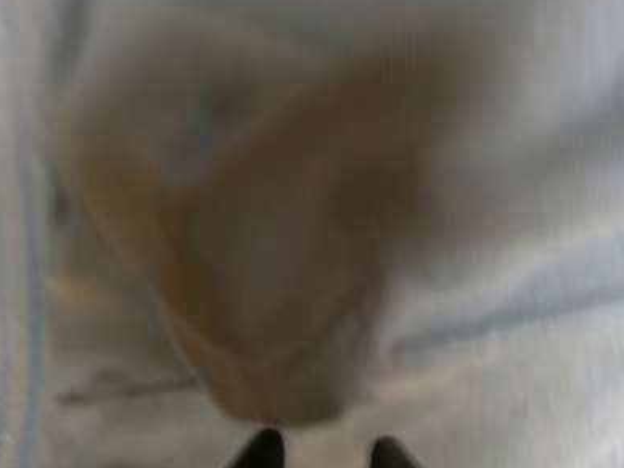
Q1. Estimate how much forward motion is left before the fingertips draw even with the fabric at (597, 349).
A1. It's 0.019 m.

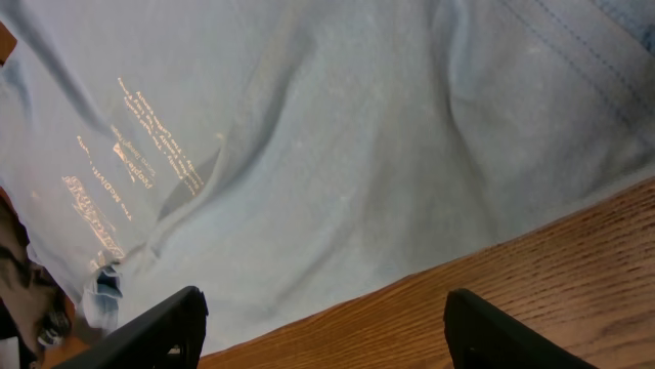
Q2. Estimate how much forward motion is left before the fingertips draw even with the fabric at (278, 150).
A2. It's 0.118 m.

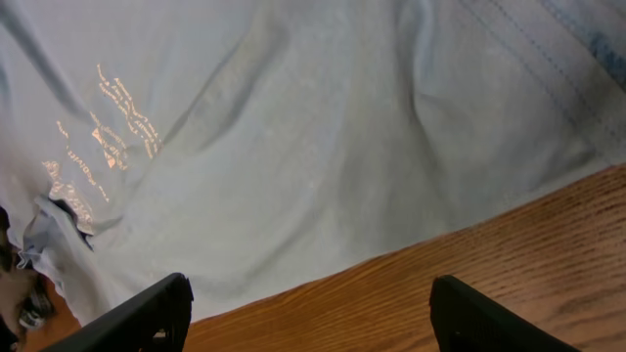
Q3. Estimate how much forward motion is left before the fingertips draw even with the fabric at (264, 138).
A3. It's 0.113 m.

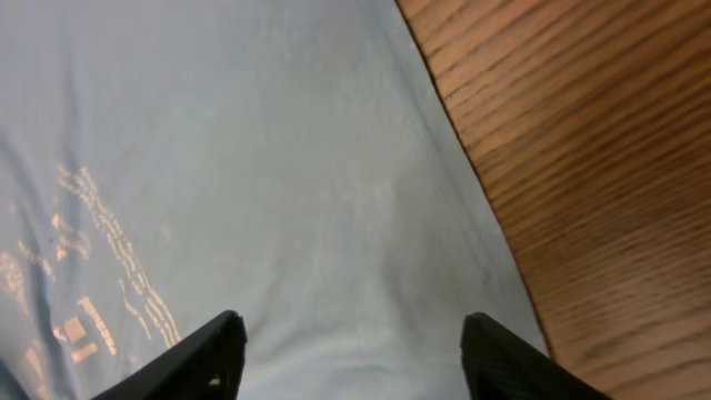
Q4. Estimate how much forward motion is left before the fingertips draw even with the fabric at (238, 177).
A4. It's 0.125 m.

